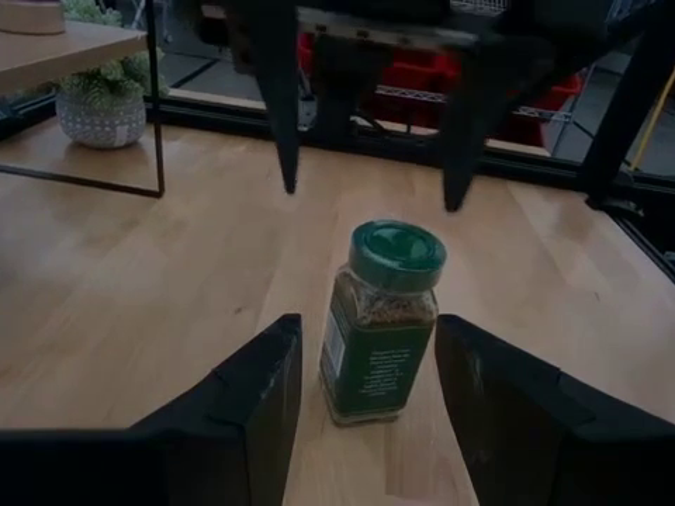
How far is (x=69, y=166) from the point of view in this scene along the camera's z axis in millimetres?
461

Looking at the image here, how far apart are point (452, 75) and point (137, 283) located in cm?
162.9

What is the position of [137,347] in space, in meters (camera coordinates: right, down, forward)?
(-0.121, 0.057, 0.270)

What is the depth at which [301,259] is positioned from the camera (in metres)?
0.377

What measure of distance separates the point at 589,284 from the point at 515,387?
39.7cm

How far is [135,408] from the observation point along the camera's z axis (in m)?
0.235

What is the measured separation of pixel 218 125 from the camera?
1.977 feet

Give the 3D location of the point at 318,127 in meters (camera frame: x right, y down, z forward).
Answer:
(-0.025, -0.167, 0.605)

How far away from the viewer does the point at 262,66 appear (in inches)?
7.32

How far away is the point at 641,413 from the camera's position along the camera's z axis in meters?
0.063

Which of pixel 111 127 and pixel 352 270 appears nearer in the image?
pixel 352 270

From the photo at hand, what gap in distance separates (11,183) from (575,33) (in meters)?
0.460

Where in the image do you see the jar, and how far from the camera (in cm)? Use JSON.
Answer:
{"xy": [378, 323], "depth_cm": 20.0}

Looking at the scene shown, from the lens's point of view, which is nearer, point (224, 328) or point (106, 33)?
point (224, 328)

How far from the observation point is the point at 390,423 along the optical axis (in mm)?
251

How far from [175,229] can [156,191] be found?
75 millimetres

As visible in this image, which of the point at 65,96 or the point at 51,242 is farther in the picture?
the point at 65,96

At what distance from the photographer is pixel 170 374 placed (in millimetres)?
257
